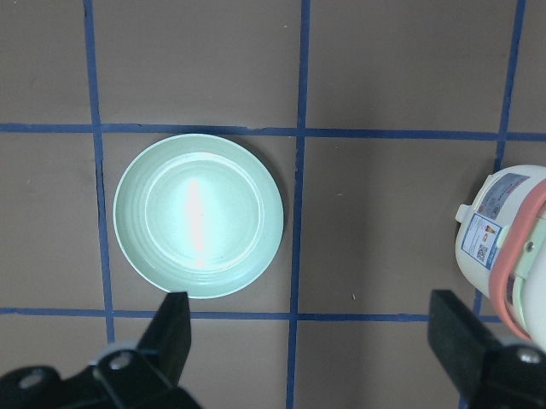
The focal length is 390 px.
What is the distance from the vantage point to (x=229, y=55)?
45.8 cm

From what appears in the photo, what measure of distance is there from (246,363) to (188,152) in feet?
0.919

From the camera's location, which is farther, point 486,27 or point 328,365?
point 328,365

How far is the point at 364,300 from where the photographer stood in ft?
1.648

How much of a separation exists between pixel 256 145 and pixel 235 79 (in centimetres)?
8.0

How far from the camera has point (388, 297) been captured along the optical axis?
1.647 feet

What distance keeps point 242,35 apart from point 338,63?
0.379 feet

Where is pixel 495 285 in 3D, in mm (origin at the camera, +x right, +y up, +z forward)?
(201, -76, 361)

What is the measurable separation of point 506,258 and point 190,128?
35.7 cm

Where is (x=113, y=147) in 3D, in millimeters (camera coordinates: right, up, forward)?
(-196, 67, 472)

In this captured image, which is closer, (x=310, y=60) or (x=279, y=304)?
(x=310, y=60)

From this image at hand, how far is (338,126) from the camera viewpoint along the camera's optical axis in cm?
47.2

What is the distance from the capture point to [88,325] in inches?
19.80

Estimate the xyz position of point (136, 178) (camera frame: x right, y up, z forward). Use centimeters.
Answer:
(-16.7, 3.0, 46.9)

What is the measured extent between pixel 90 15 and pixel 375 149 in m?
0.367

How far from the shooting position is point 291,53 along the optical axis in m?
0.459

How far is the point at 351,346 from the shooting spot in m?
0.511

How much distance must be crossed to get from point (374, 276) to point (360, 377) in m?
0.139

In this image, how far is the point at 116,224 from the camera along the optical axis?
0.471 metres

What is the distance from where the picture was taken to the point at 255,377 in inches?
20.26
